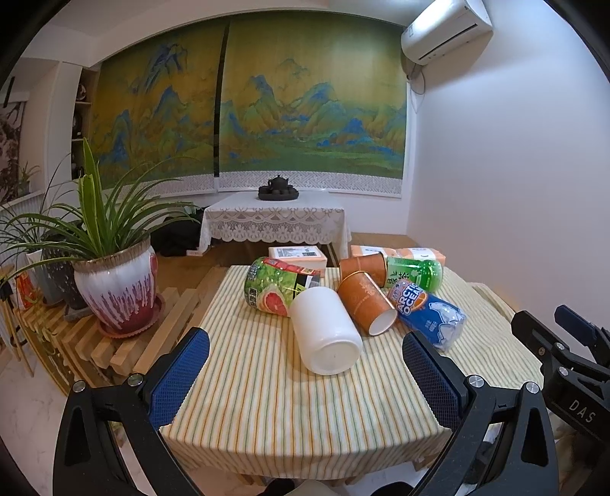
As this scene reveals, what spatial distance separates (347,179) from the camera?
1.75m

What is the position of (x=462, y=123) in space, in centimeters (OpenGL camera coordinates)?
(94.4, 82.4, -100.9)

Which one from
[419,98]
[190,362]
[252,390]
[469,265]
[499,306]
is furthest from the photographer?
[419,98]

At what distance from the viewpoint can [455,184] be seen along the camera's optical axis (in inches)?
47.02

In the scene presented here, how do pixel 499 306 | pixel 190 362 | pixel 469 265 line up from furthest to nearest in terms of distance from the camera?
pixel 469 265, pixel 499 306, pixel 190 362

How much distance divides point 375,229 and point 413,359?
76.01 inches

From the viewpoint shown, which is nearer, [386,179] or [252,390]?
[252,390]

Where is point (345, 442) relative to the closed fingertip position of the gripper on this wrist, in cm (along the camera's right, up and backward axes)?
(3.9, -14.5, -4.6)

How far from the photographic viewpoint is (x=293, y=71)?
54.17 inches

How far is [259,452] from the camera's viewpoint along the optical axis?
163 millimetres

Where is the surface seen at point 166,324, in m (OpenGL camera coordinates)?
(-0.250, -0.116, -0.354)

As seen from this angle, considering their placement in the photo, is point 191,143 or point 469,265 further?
point 191,143

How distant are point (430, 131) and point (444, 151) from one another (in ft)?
0.87

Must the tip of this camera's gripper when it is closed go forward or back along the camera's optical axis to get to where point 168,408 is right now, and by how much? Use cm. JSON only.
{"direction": "back", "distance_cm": 6.8}

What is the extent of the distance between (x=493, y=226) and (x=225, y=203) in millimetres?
1444

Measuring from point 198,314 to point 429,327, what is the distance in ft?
1.26

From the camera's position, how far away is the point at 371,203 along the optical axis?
1834 millimetres

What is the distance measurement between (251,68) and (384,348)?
2.00 meters

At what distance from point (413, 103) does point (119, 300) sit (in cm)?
216.3

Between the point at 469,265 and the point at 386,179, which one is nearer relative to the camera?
the point at 469,265

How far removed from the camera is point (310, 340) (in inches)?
9.41

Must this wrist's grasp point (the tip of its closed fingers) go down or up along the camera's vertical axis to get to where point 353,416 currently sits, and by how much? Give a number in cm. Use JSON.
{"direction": "down", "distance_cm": 13.2}

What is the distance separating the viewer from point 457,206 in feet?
3.93

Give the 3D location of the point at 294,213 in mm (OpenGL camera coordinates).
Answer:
(-57, 226, -1131)

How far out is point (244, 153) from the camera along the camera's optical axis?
5.366 feet

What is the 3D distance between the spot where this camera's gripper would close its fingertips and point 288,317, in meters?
0.25

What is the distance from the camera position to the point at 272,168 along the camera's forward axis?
5.581ft
